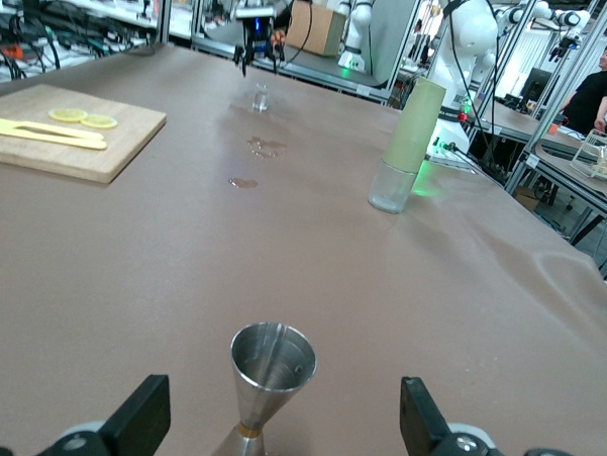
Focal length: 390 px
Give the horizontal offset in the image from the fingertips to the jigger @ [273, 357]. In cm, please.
1cm to the left.

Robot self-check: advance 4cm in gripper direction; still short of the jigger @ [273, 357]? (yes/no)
Yes.

